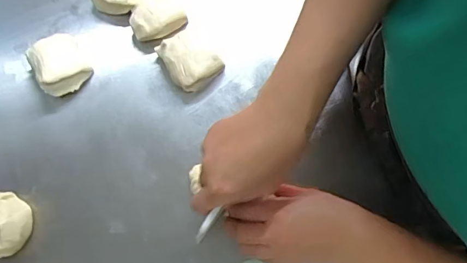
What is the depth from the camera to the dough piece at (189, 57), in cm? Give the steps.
Opposite edges: (164, 39), (205, 85)
Real span across the line of sight ~ 7.1 cm
Span in the image = sqrt((205 - 164)**2 + (85 - 39)**2) = 62 px
Focal length ~ 420 px
Depth = focal length * real span / span in the image = 420 * 7.1 / 62 = 48.1 cm
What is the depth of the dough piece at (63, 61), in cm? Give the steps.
Opposite edges: (48, 36), (72, 92)
Real span across the line of sight ~ 7.0 cm
Span in the image = sqrt((72 - 48)**2 + (92 - 36)**2) = 61 px
Depth = focal length * real span / span in the image = 420 * 7.0 / 61 = 48.2 cm
